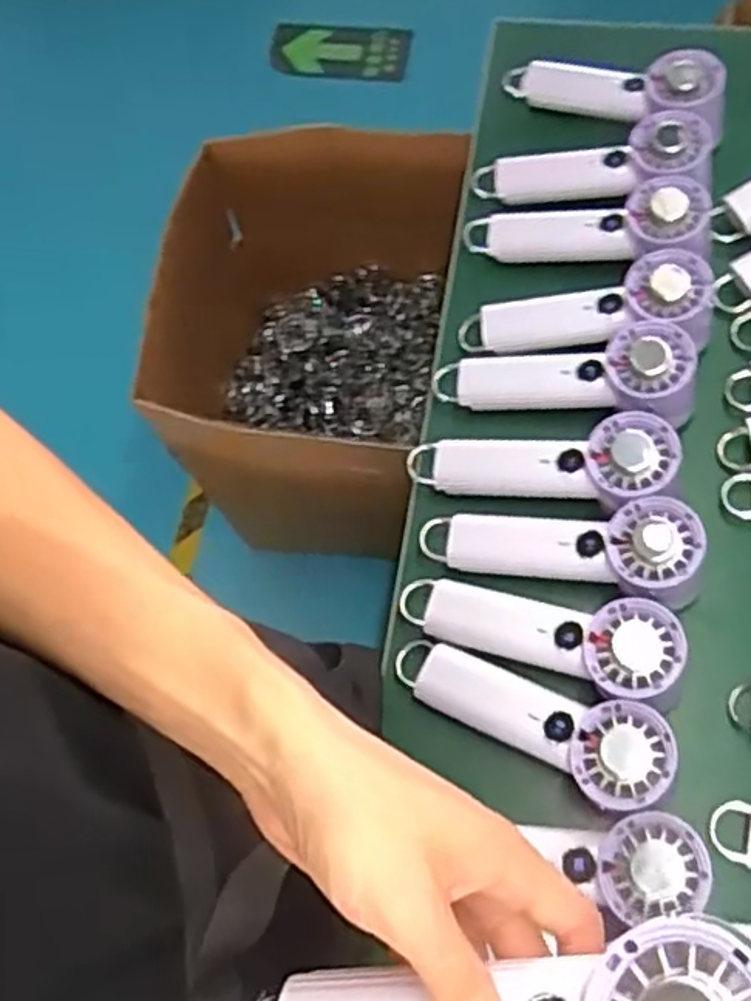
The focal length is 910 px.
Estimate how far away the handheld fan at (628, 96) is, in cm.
79.4
